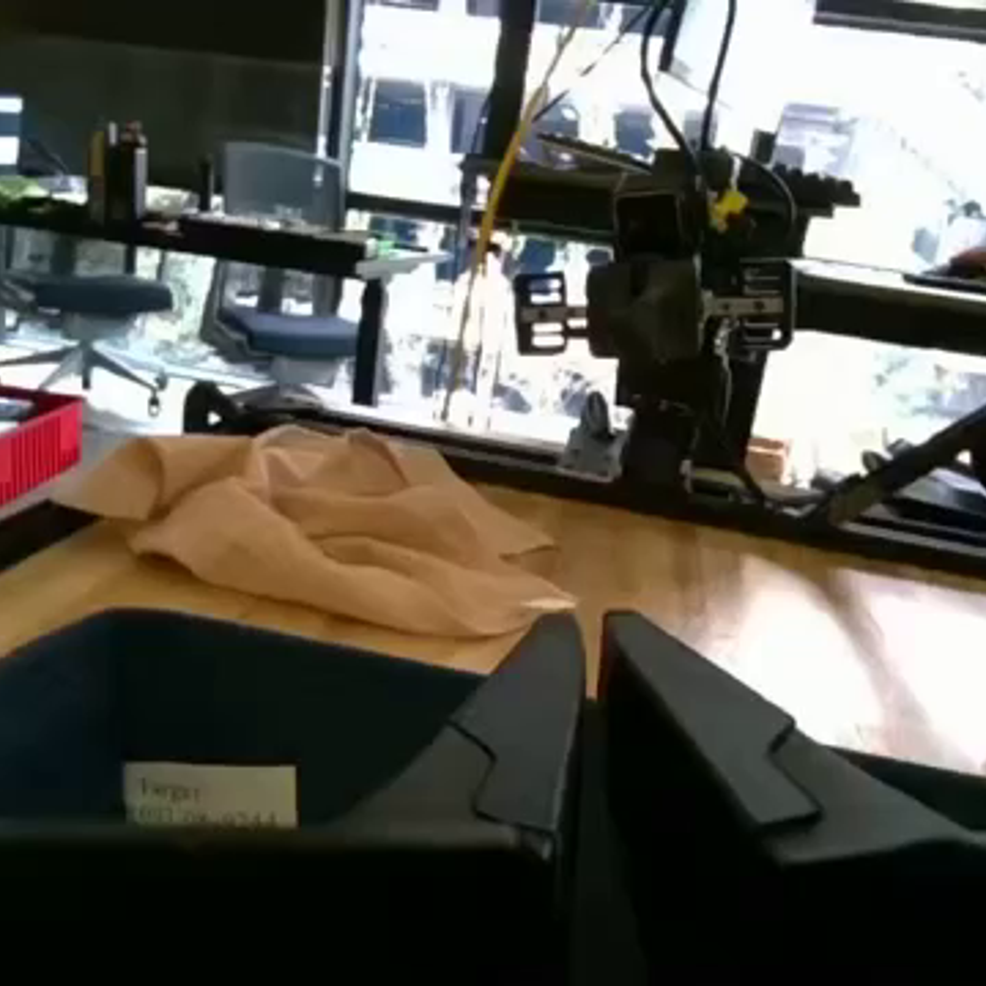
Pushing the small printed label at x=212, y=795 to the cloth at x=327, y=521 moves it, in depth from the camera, farther
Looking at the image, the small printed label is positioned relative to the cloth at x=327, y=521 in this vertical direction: down.
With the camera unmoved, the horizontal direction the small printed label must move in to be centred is right.
